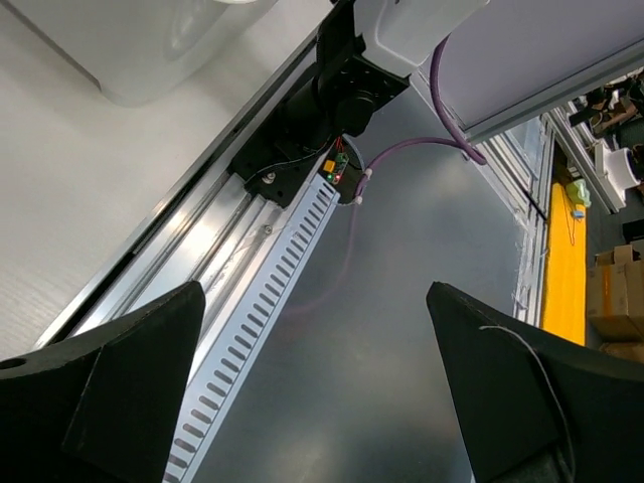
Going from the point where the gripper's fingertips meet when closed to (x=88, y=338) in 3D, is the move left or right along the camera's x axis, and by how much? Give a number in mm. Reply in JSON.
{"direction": "left", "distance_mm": 54}

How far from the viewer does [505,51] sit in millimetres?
569

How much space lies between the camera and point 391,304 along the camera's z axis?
46.3cm

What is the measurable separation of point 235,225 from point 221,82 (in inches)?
5.91

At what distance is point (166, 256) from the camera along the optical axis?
0.31 metres

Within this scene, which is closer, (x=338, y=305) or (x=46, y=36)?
(x=46, y=36)

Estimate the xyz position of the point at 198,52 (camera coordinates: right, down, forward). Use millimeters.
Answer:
(-98, -151, 307)

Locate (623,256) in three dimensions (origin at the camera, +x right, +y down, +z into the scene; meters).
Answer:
(2.522, 0.092, 3.263)

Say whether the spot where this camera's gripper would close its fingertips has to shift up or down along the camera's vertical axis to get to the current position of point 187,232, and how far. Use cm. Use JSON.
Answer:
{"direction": "up", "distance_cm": 3.0}

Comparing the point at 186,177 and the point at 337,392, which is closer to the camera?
the point at 186,177

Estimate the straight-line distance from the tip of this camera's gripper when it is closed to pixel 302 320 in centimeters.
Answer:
23.6

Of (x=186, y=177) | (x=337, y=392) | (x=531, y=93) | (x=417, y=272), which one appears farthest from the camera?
(x=531, y=93)

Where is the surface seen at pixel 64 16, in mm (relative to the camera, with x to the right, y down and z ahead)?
(-167, -148, 251)

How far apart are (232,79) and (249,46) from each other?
5.5 cm

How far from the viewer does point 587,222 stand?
3.48 m

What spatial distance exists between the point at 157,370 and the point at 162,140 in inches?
10.92

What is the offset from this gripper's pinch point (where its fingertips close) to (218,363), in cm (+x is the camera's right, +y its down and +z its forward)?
(-8.3, 7.7, 16.9)

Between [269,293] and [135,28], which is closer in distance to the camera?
[135,28]

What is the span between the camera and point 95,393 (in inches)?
3.05

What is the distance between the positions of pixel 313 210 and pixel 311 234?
0.03 metres

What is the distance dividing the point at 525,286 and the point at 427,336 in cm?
30.7

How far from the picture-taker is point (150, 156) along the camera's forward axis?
1.069ft

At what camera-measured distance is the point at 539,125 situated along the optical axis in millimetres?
945

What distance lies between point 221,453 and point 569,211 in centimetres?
233.2

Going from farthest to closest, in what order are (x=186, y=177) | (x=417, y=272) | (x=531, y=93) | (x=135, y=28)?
(x=531, y=93) → (x=417, y=272) → (x=186, y=177) → (x=135, y=28)

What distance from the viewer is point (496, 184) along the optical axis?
71.5 cm

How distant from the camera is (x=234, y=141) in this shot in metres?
0.38
